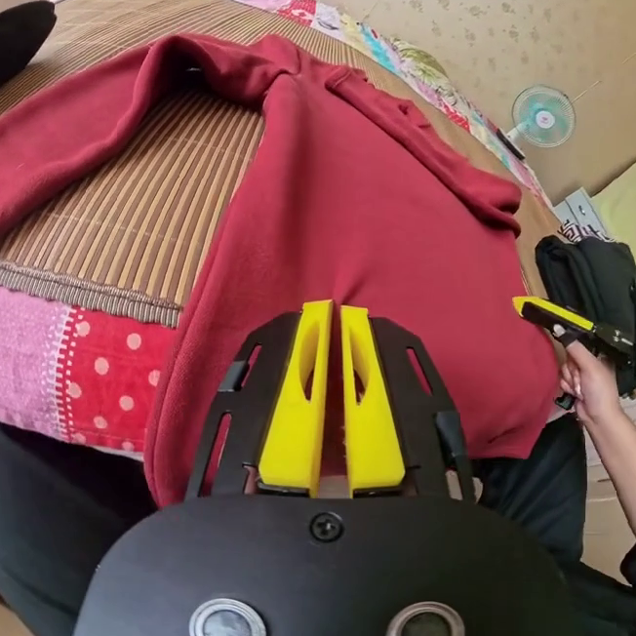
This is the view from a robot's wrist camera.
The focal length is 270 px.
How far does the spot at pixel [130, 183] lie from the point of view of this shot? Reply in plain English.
About 15.8 cm.
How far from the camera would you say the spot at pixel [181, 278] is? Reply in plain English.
About 15.3 cm from the camera.
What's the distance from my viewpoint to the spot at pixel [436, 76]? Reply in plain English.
The depth is 88.5 cm.
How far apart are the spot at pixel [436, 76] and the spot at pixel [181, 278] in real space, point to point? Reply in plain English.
It comes to 143.8 cm.
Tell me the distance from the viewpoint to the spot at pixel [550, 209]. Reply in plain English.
It's about 102.2 cm away.
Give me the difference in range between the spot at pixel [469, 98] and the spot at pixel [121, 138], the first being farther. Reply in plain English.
103.3 cm farther.
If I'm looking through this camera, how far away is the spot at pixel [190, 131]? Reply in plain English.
Estimated at 20.0 cm.
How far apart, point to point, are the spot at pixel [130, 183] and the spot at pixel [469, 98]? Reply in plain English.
Around 191.3 cm.
